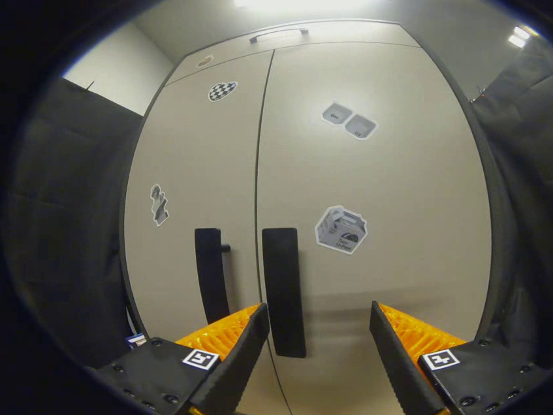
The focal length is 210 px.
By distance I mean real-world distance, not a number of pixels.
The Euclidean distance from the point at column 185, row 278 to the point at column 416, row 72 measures 41cm.
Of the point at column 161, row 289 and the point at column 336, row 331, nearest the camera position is the point at column 336, row 331.
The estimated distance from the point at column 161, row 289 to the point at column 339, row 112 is 33cm.
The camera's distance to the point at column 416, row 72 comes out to 17cm.
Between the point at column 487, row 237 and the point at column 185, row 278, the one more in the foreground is the point at column 487, row 237.
